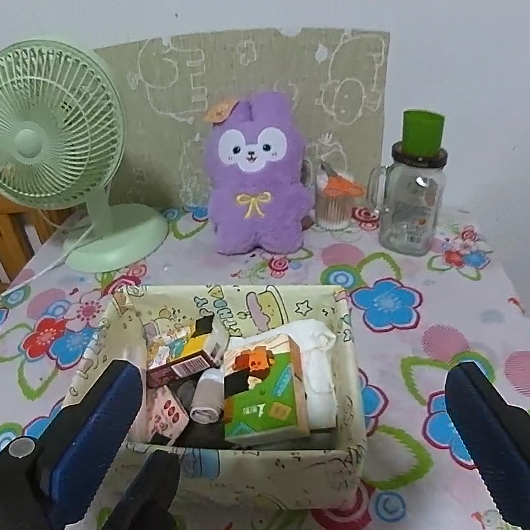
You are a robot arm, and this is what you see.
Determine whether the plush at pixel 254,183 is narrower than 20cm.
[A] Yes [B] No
A
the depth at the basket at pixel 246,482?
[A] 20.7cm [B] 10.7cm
A
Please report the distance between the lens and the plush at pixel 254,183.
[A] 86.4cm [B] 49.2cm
B
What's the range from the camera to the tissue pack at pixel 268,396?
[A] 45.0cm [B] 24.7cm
B
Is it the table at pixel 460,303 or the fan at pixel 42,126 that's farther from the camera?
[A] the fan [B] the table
B
